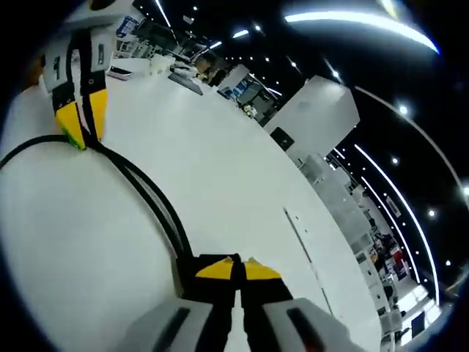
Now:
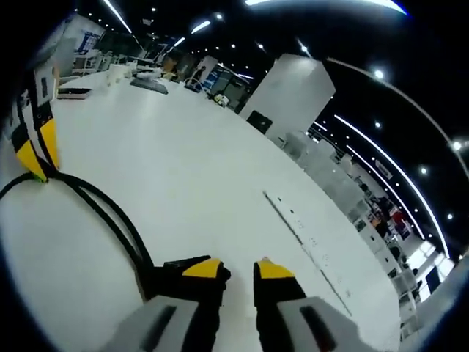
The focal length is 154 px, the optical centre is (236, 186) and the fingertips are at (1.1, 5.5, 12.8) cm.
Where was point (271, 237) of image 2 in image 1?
[287, 250]
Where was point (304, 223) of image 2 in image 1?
[314, 243]
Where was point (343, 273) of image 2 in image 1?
[339, 296]
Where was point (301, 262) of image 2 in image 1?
[307, 277]
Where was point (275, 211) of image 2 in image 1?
[292, 228]
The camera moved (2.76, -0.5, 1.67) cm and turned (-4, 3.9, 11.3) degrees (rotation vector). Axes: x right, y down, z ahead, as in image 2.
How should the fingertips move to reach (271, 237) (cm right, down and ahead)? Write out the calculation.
In image 1: (287, 250)
Lens distortion: too large to triangulate
Depth by eye ≈ 19.4 cm
Right of the camera ≈ 4.7 cm
Down from the camera ≈ 6.8 cm
From the fingertips = (right, down, depth) − fingertips = (4.7, 6.8, 19.4) − (1.1, 5.5, 12.8) = (3.6, 1.3, 6.6) cm
Is that point where the fingertips would close? no
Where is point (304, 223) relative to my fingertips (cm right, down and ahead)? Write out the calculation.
In image 1: (314, 243)
Lens distortion: too large to triangulate
Depth by eye ≈ 27.9 cm
Right of the camera ≈ 13.5 cm
Down from the camera ≈ 7.4 cm
From the fingertips = (right, down, depth) − fingertips = (13.5, 7.4, 27.9) − (1.1, 5.5, 12.8) = (12.4, 1.9, 15.1) cm
Is that point where the fingertips would close? no
